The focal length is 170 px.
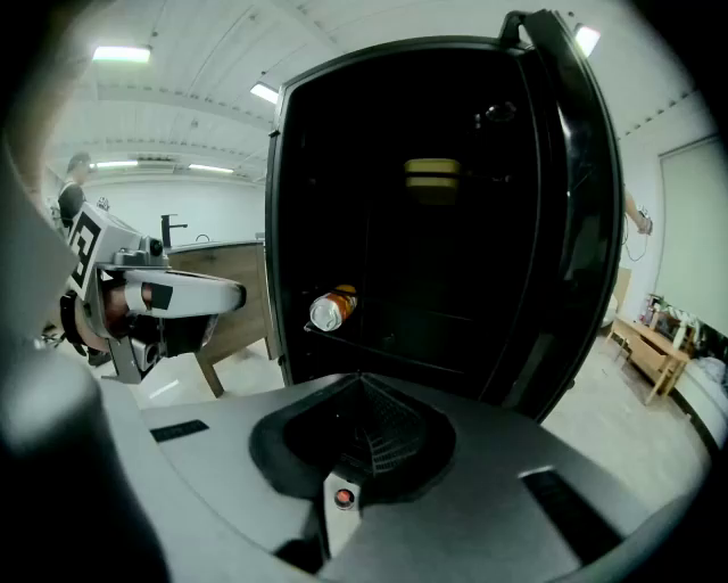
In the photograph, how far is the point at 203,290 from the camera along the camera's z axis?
0.104 metres

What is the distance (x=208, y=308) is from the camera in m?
0.108
